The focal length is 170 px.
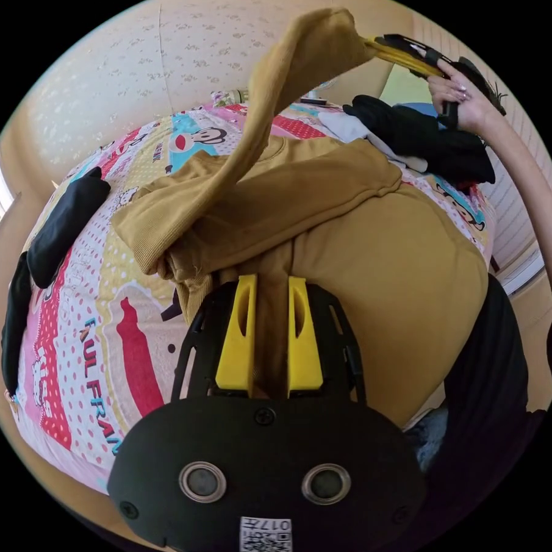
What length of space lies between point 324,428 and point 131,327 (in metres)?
0.17

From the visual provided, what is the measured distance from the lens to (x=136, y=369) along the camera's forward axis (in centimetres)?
10.1

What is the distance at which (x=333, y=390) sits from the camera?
0.06 m

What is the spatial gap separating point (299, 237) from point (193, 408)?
15.5 cm

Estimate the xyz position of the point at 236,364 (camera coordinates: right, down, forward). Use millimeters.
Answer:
(-17, 37, 66)

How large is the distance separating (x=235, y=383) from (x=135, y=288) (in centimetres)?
15.4

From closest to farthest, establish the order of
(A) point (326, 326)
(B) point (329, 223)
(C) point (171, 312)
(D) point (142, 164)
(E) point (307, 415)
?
(E) point (307, 415)
(A) point (326, 326)
(C) point (171, 312)
(B) point (329, 223)
(D) point (142, 164)

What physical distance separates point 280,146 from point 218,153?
13.6cm

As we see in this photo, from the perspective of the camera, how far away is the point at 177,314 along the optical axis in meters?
0.13

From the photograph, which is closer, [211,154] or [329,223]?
[329,223]

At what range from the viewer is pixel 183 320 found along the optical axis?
0.13m

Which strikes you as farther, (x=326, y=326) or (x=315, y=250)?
(x=315, y=250)

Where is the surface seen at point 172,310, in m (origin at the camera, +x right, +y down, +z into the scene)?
(-0.089, 0.029, 0.132)

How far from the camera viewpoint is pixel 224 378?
0.06m

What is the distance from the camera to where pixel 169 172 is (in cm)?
27.1

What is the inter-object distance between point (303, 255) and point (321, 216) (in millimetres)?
50

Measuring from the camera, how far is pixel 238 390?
0.189 feet

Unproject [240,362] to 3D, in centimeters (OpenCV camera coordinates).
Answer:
(-1.5, 3.7, 6.7)

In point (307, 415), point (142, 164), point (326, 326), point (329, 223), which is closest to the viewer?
point (307, 415)

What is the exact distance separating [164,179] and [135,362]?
26.2cm

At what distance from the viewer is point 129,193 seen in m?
0.24

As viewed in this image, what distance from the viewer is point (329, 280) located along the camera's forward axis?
14.6cm

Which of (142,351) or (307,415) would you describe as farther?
(142,351)
